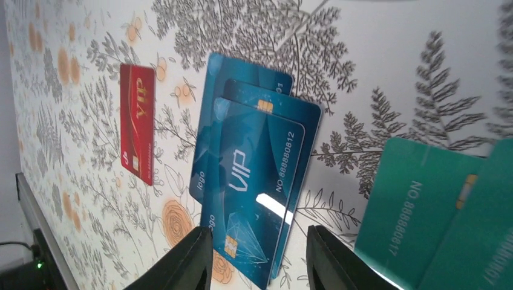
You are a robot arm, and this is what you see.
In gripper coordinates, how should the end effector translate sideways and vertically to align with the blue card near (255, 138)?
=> left by 0.4 cm, then up by 2.4 cm
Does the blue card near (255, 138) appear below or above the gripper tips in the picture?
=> above
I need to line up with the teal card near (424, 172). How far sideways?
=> right by 4.9 cm
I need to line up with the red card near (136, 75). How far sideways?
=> left by 9.3 cm
